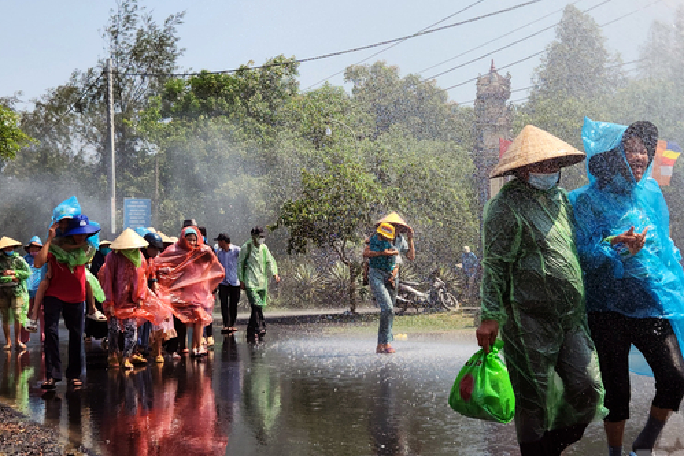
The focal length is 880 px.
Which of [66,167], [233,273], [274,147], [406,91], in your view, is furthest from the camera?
[406,91]

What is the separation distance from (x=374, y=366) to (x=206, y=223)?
88.1 feet

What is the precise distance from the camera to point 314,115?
96.6ft

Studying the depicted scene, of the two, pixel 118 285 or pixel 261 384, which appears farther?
pixel 118 285

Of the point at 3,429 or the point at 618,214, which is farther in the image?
the point at 3,429

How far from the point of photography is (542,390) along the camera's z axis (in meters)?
4.33

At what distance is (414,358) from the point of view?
11.0 metres

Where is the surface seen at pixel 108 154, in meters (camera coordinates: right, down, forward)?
(-6.84, -2.18, 26.05)

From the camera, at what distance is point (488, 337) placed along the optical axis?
14.4 feet

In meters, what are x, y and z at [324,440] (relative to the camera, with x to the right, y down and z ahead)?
(-0.12, 1.50, 6.28)

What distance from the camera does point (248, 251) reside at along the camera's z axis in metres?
14.6

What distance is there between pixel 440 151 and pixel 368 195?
12.4 m

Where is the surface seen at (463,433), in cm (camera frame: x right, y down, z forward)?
(87, 147, 632)

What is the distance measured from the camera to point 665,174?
1270cm

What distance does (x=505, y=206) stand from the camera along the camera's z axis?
14.7 ft

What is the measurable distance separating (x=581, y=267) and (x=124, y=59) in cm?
3842

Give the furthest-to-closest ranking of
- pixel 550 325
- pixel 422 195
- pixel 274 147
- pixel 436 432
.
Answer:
pixel 274 147 → pixel 422 195 → pixel 436 432 → pixel 550 325

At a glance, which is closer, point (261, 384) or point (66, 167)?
point (261, 384)

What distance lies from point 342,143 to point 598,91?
11919 mm

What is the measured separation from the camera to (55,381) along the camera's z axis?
942 centimetres

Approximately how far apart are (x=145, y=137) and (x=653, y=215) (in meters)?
36.6

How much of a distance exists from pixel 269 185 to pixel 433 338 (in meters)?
18.8

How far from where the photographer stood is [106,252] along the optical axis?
14256mm
